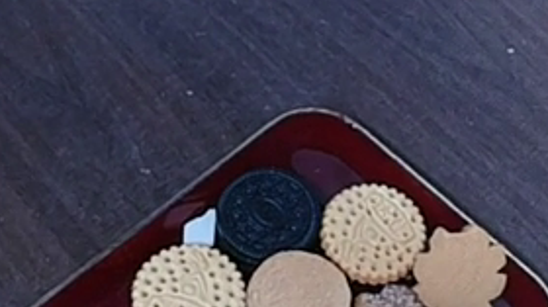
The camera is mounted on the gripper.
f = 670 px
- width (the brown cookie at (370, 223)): 4.7 centimeters
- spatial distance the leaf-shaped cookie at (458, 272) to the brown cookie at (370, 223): 4.5 centimeters
